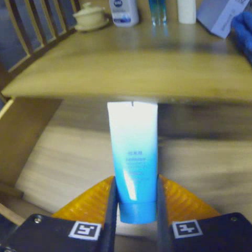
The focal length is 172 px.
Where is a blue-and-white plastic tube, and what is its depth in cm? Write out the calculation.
Position in the image: (133, 155)
Opposite edges: (113, 162), (157, 162)
Apparent size = 157 − 113 = 44 px
Actual size ≈ 3.4 cm
Distance = focal length × actual size / apparent size = 172 × 3.4 / 44 = 13.3 cm
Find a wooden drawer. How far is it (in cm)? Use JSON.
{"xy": [165, 165], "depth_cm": 22.7}
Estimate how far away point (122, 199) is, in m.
0.12
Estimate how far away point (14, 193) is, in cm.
19.0
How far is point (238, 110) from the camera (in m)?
0.28
